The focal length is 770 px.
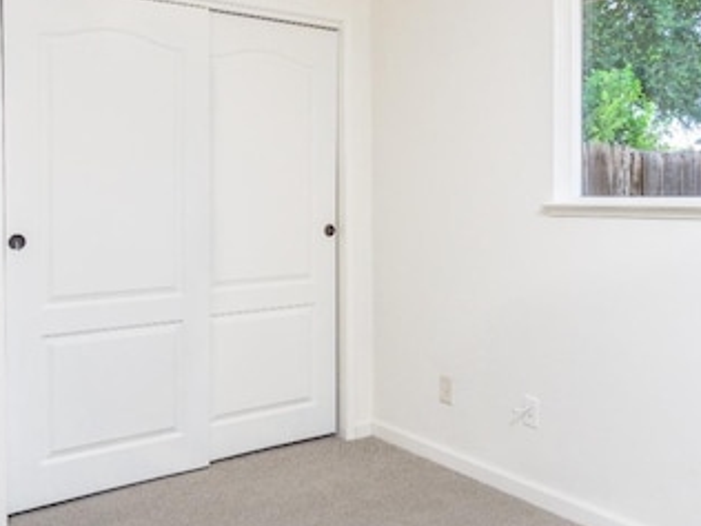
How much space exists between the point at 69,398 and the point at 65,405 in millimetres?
28

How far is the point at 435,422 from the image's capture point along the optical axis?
3.48 meters

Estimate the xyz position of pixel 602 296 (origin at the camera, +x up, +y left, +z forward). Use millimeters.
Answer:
(-115, -890, 2681)

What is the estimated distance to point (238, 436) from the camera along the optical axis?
3538 mm

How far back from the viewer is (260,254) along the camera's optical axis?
11.6ft

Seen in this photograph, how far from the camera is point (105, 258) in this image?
307 centimetres

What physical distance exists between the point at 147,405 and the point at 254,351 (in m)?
0.54

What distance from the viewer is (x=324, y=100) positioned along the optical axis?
3.65 metres

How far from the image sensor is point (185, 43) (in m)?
3.18

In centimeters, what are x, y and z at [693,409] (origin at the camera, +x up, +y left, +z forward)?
(-46, -109, 242)

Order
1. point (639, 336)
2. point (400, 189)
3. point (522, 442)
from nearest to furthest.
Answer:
point (639, 336)
point (522, 442)
point (400, 189)

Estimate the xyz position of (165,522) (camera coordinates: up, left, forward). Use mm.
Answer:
(-923, 659, 2861)

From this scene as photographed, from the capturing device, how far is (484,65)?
3093mm

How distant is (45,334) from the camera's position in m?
2.98

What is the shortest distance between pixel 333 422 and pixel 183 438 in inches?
31.9

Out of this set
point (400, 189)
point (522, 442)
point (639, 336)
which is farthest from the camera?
point (400, 189)

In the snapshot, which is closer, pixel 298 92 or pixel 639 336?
pixel 639 336

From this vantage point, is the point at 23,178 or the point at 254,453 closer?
the point at 23,178

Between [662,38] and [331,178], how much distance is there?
1697 mm

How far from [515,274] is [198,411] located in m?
1.46

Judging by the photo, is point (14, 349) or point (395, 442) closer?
point (14, 349)

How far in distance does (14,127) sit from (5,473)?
4.12 feet

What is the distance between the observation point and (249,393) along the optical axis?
11.7ft
